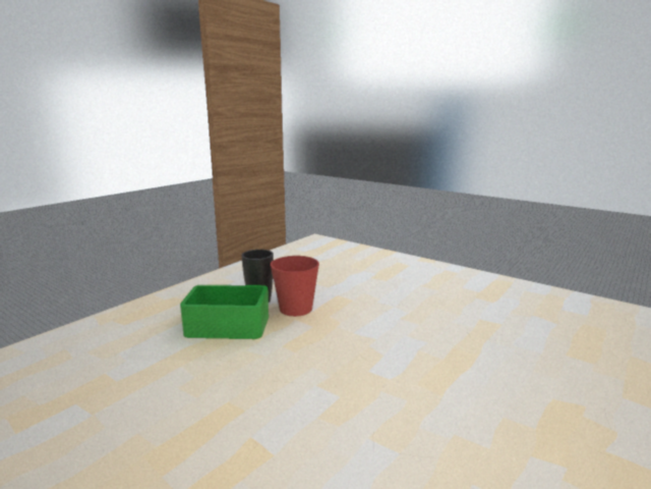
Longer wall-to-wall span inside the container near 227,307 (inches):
4.6
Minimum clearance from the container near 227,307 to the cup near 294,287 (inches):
0.7
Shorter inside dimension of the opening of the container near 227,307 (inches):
2.9
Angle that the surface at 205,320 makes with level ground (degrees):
90
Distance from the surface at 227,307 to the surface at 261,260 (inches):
5.1
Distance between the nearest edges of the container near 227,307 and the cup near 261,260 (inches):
1.1
